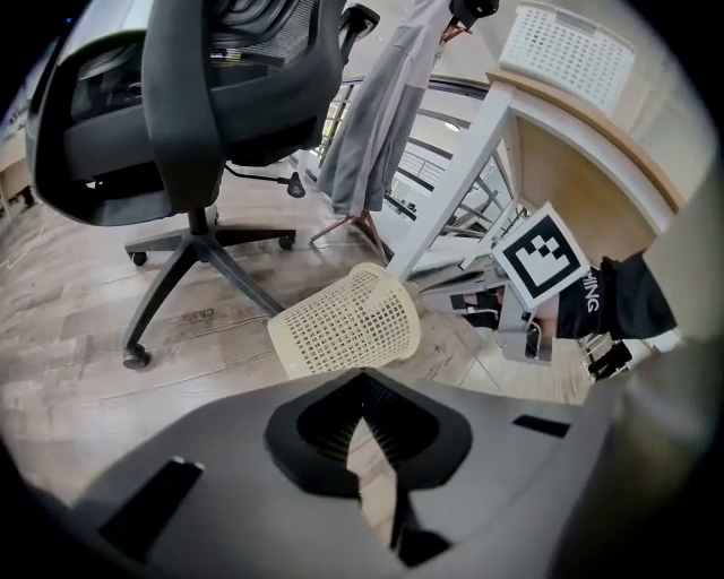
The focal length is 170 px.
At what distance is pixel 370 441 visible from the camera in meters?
0.344

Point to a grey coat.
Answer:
(379,102)

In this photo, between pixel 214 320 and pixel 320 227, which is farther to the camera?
pixel 320 227

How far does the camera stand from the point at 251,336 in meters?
0.406

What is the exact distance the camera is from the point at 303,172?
1.093 meters

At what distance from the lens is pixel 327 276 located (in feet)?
2.224

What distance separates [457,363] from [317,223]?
99.3 centimetres

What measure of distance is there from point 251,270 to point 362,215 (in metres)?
0.553

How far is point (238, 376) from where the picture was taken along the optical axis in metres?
0.329

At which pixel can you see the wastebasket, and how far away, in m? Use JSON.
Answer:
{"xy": [346, 321], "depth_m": 0.298}

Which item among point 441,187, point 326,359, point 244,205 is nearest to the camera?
point 326,359

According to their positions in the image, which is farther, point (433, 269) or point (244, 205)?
point (433, 269)

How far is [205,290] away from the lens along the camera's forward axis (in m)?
0.422

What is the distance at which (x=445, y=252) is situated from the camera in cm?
111.4

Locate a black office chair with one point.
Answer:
(191,123)

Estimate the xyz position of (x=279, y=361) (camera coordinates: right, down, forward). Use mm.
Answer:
(-214, 198, 396)

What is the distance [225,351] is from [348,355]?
33.6 centimetres

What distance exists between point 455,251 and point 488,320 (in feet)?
4.090

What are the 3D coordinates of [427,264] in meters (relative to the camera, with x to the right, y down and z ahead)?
(0.353, -0.118, 0.890)

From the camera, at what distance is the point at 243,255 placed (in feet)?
1.891
